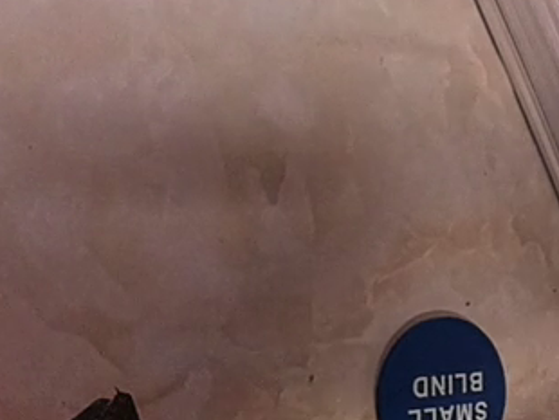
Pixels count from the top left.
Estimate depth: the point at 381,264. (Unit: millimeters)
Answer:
181
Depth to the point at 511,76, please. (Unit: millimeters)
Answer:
217
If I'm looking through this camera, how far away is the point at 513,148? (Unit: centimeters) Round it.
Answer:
21
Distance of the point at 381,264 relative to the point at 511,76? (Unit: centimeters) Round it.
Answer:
9
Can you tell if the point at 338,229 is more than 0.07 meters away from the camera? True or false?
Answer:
true
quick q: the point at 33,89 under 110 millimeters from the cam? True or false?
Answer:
false
